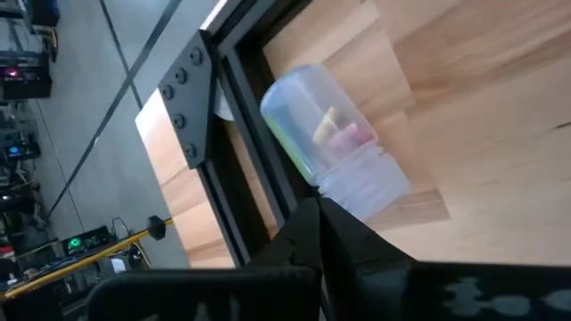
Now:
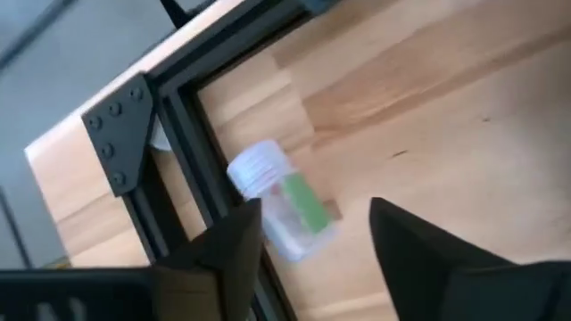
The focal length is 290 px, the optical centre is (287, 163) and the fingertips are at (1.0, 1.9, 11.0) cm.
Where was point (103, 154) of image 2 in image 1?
[176, 125]
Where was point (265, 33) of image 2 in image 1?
out of view
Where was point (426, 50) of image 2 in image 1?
out of view
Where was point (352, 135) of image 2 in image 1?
[472, 93]
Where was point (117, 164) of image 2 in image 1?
[187, 135]
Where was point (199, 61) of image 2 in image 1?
[251, 13]
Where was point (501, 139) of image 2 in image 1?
out of view
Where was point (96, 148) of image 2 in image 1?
[171, 118]
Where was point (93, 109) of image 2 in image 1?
[164, 77]
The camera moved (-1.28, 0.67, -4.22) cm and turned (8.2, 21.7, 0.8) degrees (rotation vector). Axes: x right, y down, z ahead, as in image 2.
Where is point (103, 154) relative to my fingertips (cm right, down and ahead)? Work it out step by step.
Same point in image 1: (176, 125)
Lens distortion: small
Corrected for the turn = (176, 125) rotated by (-8.2, -21.7, -0.8) degrees = (22, 166)
Parallax in x = 22 - 103 = -81 px
Pixels from centre = 22 - 287 = -265 px
Depth = (focal length * move right - pixels from centre * move ahead) / parallax = (290 * (-1.28) - (-265) * (-4.22)) / (-81) = (-371.2 - 1118.3) / (-81) = -1489.5 / (-81) = 18.4 cm
Right of the camera = (x - centre x) * depth / focal length = (103 - 287) * 18.4 / 290 = -11.7 cm
Down from the camera = (y - centre y) * depth / focal length = (154 - 163) * 18.4 / 290 = -0.6 cm
From the fingertips = (right, down, depth) - fingertips = (-11.7, -0.6, 18.4) - (1.0, 1.9, 11.0) = (-12.7, -2.5, 7.4) cm
Between the fingers? no
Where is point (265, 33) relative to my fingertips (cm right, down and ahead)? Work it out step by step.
Same point in image 1: out of view, so can't triangulate
Estimated depth ~ 15.2 cm
Right of the camera = (x - centre x) * depth / focal length = (265 - 287) * 15.2 / 290 = -1.2 cm
Down from the camera = (y - centre y) * depth / focal length = (33 - 163) * 15.2 / 290 = -6.8 cm
From the fingertips = (right, down, depth) - fingertips = (-1.2, -6.8, 15.2) - (1.0, 1.9, 11.0) = (-2.2, -8.7, 4.2) cm
Between the fingers? no
